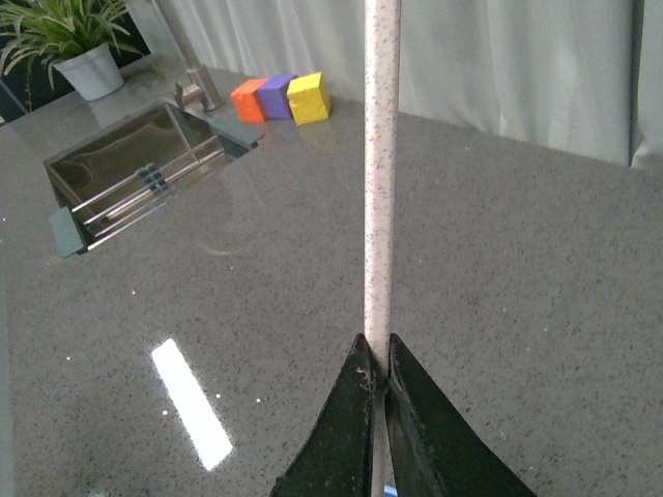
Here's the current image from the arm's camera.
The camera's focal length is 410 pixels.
How far does the camera sit from the spot at (510, 328)? I need it in centimeters. Number only. 33.6
Judging from the image, how far is the spot at (52, 233) from the spot at (375, 322)? I need it in centimeters. Number only. 81.0
Between the spot at (375, 322) and the spot at (466, 192), what's closest to the camera? spot at (375, 322)
Measure how far the spot at (466, 192) and the spot at (632, 439) are from each other. I need it in centimeters. Number only. 29.5
Who's closer to the camera, the spot at (52, 233) or the spot at (632, 439)? spot at (632, 439)
what is distance of the spot at (62, 475) to the camera
I need it in centimeters. Number only. 35.3
Judging from the image, how far is the spot at (509, 137) from the spot at (510, 328)? I need it in centimeters. Number only. 30.9
